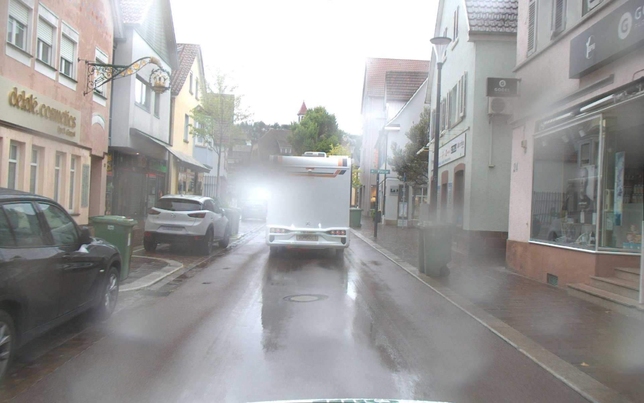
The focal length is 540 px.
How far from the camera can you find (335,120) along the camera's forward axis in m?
55.0

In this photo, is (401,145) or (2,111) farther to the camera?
(401,145)

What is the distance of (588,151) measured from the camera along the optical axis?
13996mm

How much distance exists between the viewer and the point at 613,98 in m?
8.54

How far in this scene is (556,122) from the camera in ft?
35.3

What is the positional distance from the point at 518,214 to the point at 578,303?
15.5 feet

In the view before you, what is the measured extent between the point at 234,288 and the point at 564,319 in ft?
17.1

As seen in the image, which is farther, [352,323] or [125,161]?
[125,161]

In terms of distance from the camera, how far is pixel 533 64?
12.1 metres

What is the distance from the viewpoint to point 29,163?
14636 millimetres

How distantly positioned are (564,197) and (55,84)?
14256 mm

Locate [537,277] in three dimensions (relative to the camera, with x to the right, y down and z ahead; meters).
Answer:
(4.36, 1.58, 11.24)

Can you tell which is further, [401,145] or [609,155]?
[401,145]

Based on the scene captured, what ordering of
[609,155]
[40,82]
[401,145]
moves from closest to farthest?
[609,155]
[40,82]
[401,145]

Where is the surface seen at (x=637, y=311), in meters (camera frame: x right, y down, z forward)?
(4.05, 1.41, 7.07)

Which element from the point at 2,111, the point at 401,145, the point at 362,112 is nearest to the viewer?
the point at 2,111

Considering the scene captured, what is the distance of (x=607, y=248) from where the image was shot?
8685mm

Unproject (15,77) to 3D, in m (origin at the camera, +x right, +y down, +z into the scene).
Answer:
(-7.93, -2.93, 13.76)

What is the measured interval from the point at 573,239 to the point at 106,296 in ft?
27.7

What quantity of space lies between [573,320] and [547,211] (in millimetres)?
5063

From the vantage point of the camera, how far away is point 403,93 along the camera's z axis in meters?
41.1

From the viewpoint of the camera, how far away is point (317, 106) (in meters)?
58.1

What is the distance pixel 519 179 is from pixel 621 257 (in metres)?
4.16
